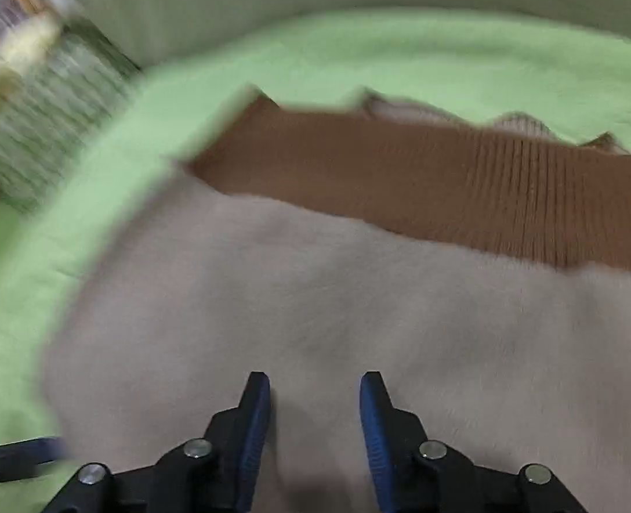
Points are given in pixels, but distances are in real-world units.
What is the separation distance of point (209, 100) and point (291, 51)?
0.092 m

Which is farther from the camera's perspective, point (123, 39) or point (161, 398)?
point (123, 39)

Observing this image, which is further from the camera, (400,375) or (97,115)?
(97,115)

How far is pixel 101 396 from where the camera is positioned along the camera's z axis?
0.501 feet

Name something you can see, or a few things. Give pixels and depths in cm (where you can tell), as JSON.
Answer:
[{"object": "grey fabric", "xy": [374, 315], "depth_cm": 13.1}, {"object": "brown band", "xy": [520, 197]}]

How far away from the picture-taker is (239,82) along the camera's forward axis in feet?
1.010

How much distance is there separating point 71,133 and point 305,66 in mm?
425

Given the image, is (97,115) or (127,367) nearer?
(127,367)

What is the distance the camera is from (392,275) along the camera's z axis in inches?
5.45

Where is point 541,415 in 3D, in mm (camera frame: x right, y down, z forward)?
(74, 49, 91)

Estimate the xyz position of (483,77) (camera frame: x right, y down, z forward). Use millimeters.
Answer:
(108, -119, 193)

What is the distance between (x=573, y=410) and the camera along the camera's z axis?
8.7cm

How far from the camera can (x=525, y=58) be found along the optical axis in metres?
0.185

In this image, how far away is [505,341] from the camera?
11.0 centimetres

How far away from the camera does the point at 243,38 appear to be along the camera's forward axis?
1.111ft

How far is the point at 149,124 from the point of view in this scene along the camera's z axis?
36.3cm

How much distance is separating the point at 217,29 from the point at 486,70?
0.981 ft
